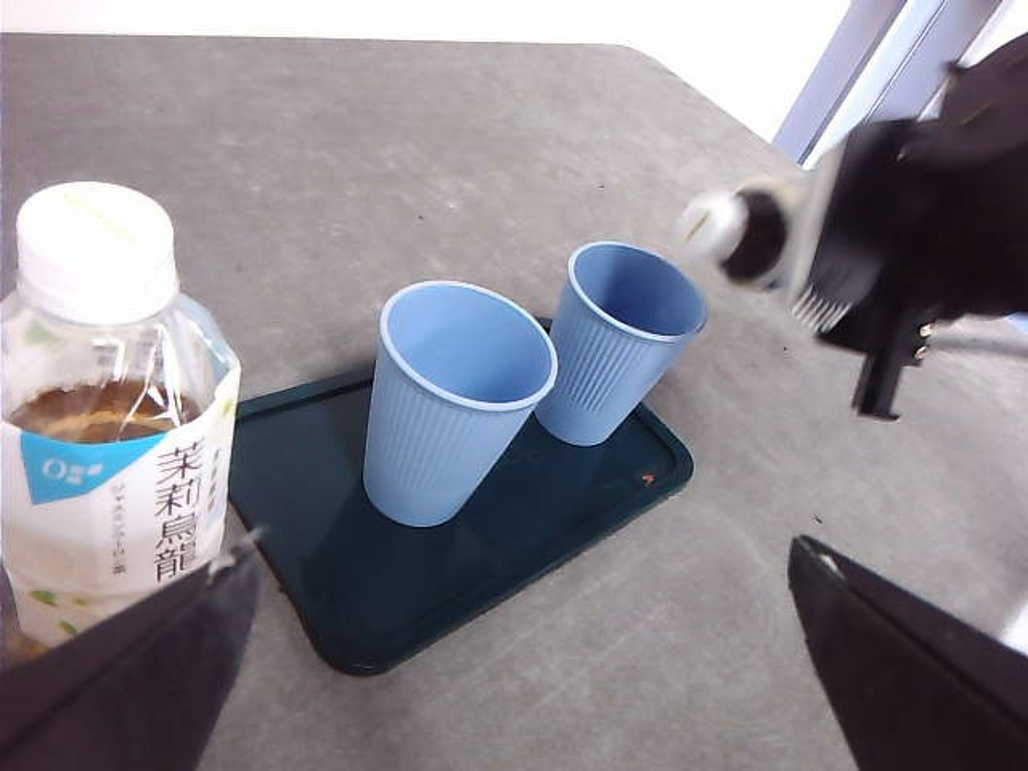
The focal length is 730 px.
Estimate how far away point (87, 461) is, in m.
0.17
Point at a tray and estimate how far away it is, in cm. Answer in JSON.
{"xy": [376, 587], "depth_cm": 35.0}
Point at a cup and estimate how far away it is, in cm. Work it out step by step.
Location: (466, 365)
Opposite edges: (449, 518), (474, 287)
Apparent size = √((474 - 449)² + (518 - 287)²) = 232 px
Physical size ≈ 12.0 cm
Depth = focal length · physical size / apparent size = 730 · 12.0 / 232 = 37.8 cm
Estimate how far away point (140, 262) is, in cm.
15.7
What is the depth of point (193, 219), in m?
0.49
